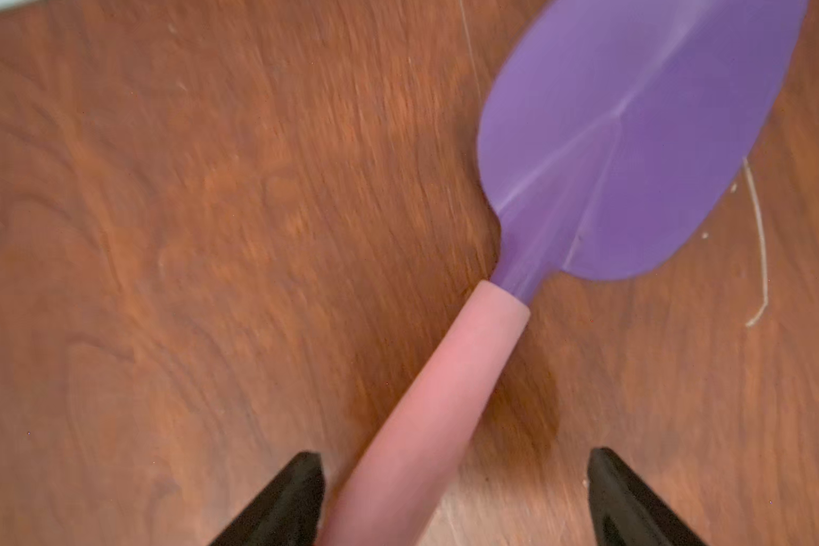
The approach depth from the fingertips to the purple trowel at x=635, y=90 is about 61 millimetres.
To be in line with the purple trowel at x=635, y=90, the fingertips should slide 54 millimetres right.
